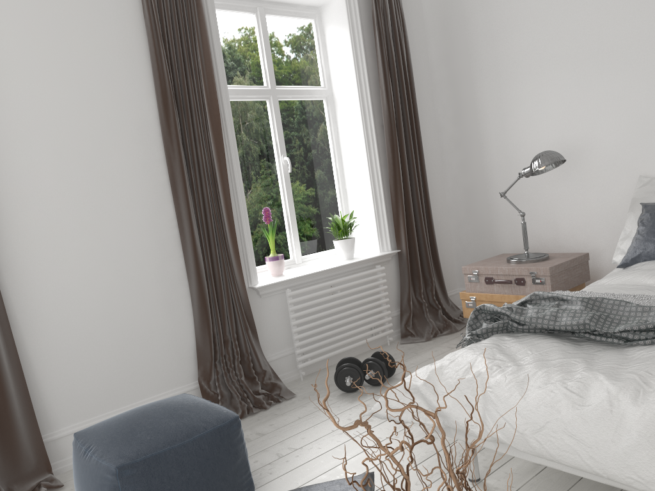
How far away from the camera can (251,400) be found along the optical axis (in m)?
3.29

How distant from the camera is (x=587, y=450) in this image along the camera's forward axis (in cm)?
163

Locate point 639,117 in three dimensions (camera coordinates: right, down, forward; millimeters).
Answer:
(1957, -805, 3560)

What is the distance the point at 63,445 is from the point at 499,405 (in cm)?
218

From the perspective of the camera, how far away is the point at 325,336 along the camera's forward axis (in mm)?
3801

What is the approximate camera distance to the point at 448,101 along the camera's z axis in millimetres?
4628

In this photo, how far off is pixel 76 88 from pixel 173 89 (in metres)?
0.51

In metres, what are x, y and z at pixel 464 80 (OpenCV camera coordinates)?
(1.08, -1.31, 4.48)

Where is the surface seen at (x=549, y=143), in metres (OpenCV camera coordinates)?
(1.58, -0.73, 4.03)

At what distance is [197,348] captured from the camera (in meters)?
3.30

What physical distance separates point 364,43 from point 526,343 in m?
2.87

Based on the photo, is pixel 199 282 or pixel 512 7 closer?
pixel 199 282

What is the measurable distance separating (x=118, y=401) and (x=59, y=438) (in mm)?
320

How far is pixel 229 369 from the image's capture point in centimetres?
336

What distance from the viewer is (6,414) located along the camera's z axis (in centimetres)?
258

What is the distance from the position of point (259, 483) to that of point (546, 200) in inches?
113

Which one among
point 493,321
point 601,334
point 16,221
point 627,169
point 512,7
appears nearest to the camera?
point 601,334

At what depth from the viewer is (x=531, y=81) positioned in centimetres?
406

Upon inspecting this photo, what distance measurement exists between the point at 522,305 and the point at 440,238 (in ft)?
7.47

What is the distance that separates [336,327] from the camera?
13.2ft

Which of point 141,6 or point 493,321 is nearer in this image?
point 493,321

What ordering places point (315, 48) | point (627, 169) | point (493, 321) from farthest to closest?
point (315, 48) → point (627, 169) → point (493, 321)
